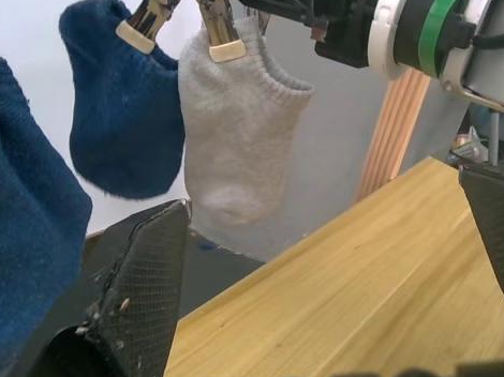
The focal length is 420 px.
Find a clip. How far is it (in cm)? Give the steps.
Location: (226, 47)
Edges: (204, 20), (231, 12)
Size in pixels = sqrt((231 - 204)**2 + (20 - 12)**2) = 28 px
Actual size ~ 1.3 cm
Distance from the camera = focal length * actual size / size in pixels = 420 * 1.3 / 28 = 19.5 cm
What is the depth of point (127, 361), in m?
0.067
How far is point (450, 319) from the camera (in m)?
0.343
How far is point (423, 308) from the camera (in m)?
0.346
